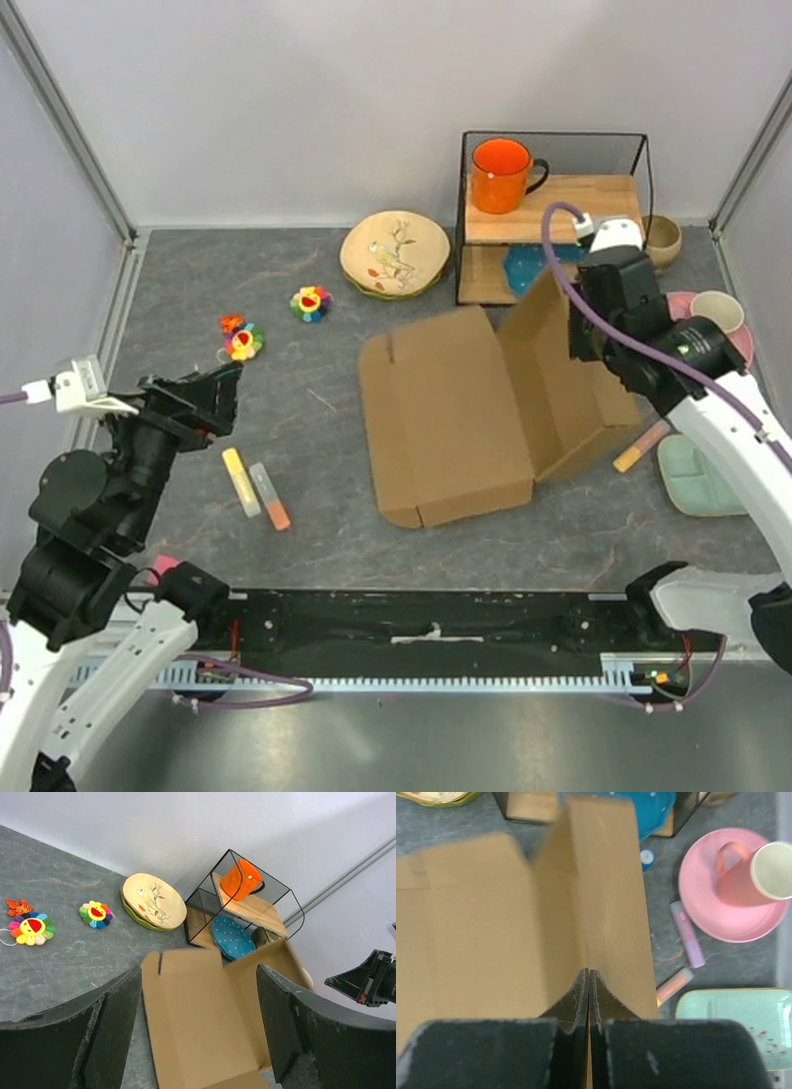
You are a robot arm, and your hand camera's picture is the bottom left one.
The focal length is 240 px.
remaining gripper advance to the box located at (198, 1021): 13 cm
